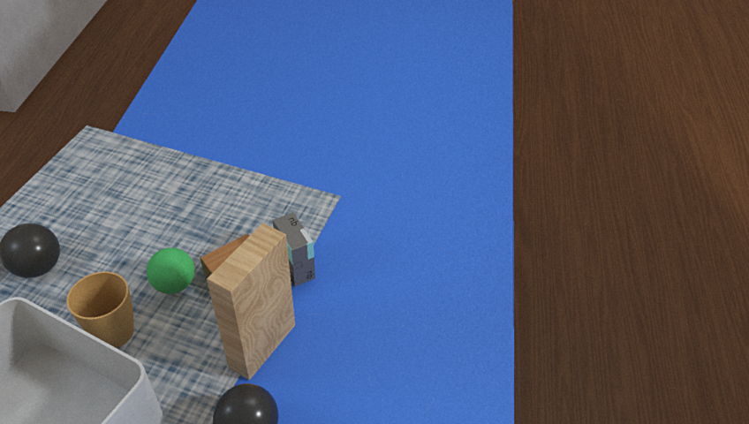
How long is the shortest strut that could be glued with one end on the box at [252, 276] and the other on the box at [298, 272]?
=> 0.047 m
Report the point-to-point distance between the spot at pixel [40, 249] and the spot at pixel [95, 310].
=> 0.106 m
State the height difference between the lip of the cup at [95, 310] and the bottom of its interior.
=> 0.072 m
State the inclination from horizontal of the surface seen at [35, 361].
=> 0 deg
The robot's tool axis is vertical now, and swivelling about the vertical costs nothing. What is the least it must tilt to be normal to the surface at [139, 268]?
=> 0 deg
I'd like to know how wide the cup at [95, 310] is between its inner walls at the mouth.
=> 0.061 m
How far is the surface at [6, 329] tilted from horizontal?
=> 90 deg
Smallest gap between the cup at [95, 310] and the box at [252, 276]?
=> 0.116 m
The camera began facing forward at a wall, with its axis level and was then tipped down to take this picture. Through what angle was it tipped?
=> 46 deg
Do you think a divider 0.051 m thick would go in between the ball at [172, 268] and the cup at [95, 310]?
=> No
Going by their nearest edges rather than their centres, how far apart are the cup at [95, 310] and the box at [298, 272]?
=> 0.183 m
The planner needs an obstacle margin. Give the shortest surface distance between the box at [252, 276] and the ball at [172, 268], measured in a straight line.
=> 0.105 m
